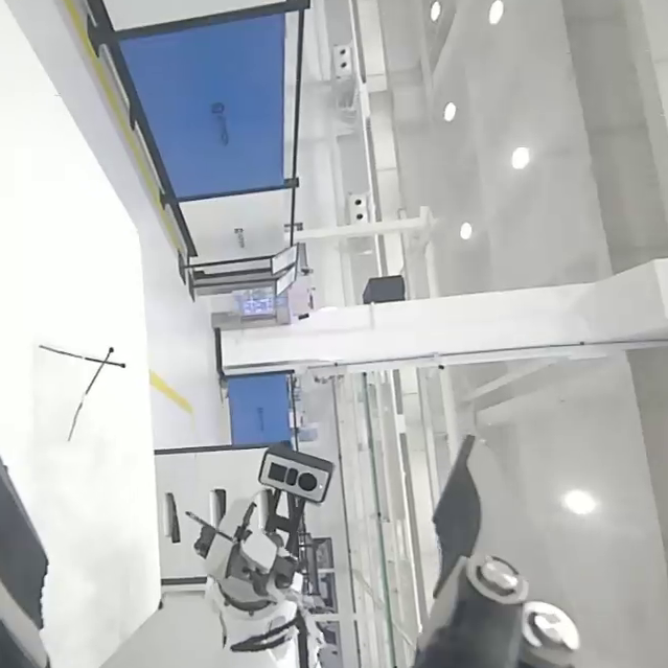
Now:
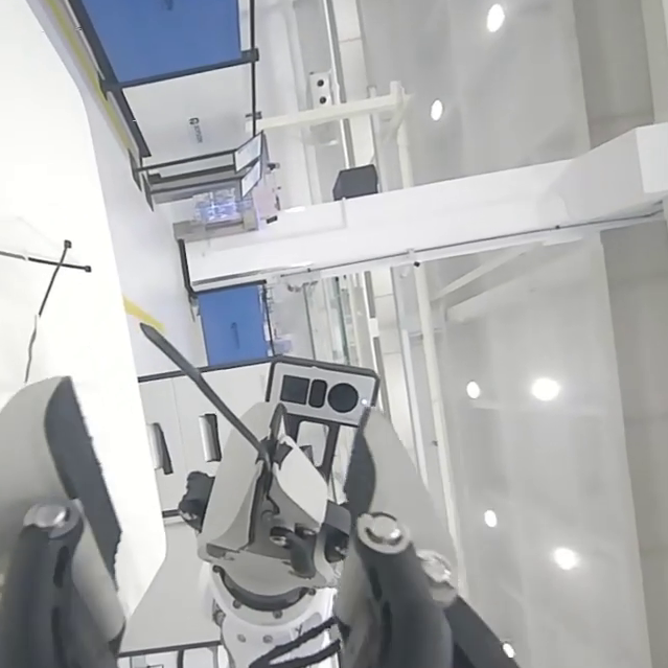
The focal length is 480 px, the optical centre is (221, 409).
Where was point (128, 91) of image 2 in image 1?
[183, 204]
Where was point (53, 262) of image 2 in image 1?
[100, 360]
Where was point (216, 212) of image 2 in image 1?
[253, 306]
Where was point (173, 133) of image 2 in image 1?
[218, 239]
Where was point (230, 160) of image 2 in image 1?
[268, 264]
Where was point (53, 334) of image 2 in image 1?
[93, 413]
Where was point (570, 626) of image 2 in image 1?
out of view
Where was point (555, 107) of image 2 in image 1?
[577, 235]
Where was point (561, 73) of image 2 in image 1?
[582, 207]
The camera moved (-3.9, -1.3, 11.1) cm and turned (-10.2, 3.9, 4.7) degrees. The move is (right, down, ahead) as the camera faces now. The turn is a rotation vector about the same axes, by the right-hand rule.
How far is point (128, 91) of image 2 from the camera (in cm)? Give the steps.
Same point in image 1: (183, 204)
Lens distortion: small
Without the rotation = (183, 204) rotated by (10.2, -3.9, -4.7) degrees = (122, 97)
Parallax in x = 122 - 128 = -6 px, too small to triangulate
Depth by eye ≈ 299.8 cm
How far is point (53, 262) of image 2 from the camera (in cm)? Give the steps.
Same point in image 1: (100, 360)
Lens distortion: small
Without the rotation = (100, 360) rotated by (10.2, -3.9, -4.7) degrees = (52, 281)
Parallax in y = 281 - 262 = 19 px
Pixels from centre = 281 - 409 = -128 px
Depth = (focal length * move down - pixels from centre * move ahead) / parallax = (480 * (-1.3) - (-128) * 11.1) / 19 = (-624 - (-1420.8)) / 19 = 796.8 / 19 = 41.9 cm
